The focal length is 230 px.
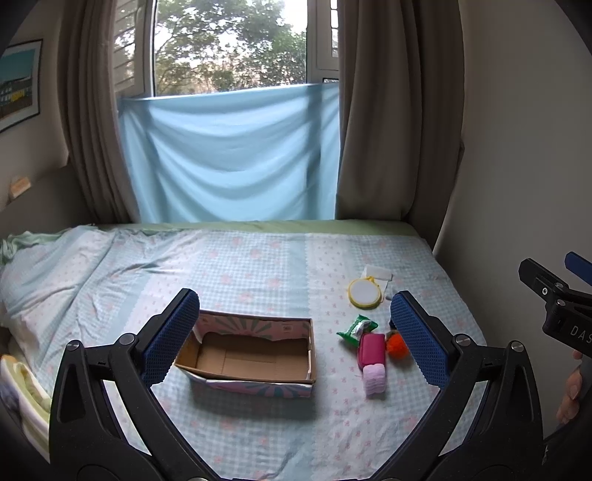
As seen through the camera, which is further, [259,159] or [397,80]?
[259,159]

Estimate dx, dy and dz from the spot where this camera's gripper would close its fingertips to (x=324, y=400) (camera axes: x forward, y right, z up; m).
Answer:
(0.287, 0.066, -0.374)

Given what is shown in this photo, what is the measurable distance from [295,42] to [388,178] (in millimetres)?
800

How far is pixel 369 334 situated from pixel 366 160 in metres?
0.69

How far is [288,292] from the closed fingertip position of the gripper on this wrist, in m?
0.61

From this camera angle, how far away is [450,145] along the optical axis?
31.33 inches

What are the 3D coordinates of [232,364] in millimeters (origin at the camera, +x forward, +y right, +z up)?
(495, -166, -358)

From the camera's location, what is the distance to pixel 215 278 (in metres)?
0.76

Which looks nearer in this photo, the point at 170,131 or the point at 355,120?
the point at 355,120

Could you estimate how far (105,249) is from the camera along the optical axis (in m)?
0.82

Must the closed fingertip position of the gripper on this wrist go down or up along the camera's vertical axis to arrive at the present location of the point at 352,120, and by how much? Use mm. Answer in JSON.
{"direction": "up", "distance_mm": 458}

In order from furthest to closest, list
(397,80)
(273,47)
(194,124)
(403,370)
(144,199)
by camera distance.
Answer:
1. (144,199)
2. (194,124)
3. (273,47)
4. (397,80)
5. (403,370)

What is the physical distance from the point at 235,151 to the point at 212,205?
35.1 centimetres

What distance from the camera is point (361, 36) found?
2.022 feet

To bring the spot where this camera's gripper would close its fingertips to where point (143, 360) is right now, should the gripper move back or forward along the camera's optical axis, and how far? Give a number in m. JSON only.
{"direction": "back", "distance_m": 0.070}

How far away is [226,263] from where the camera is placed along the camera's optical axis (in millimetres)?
822

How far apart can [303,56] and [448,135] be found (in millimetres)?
770

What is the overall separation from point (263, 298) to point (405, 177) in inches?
30.18

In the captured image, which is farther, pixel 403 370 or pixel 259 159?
pixel 259 159

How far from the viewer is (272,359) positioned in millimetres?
514

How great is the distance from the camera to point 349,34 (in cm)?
63.4

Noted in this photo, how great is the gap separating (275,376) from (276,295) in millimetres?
275

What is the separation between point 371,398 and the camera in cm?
40.7

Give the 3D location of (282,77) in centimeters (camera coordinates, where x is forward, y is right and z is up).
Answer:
(94.2, -6.8, 72.5)

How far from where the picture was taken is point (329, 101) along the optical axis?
3.206 feet

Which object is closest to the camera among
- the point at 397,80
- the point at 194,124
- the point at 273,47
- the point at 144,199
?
the point at 397,80

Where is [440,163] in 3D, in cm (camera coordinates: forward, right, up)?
(85.9, 65.2, 28.5)
